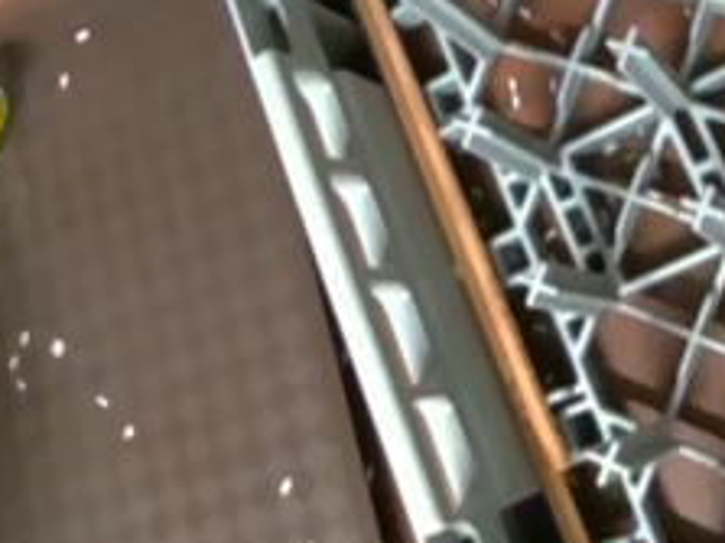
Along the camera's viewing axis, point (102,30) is 49.8 centimeters out.
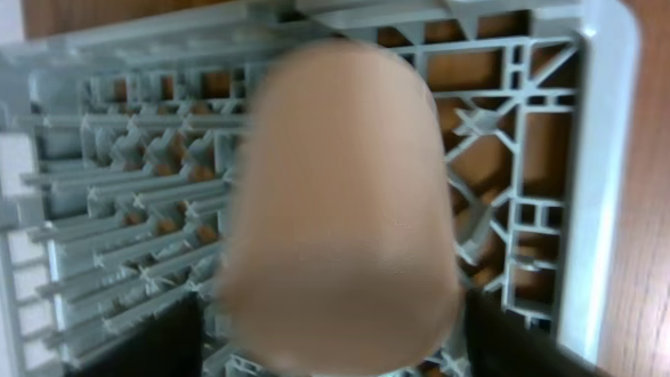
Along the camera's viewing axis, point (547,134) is 20.1 centimeters out.
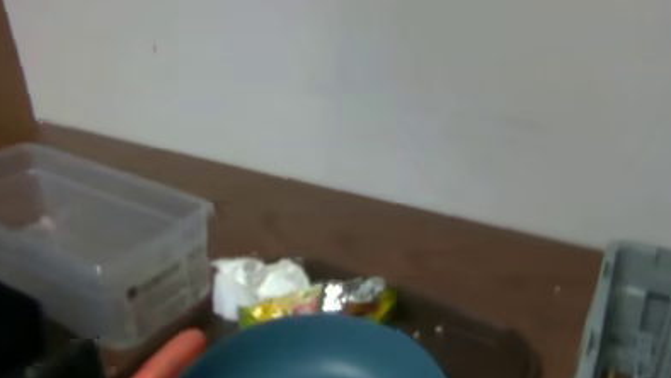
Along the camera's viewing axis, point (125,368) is 48.4 centimeters out.
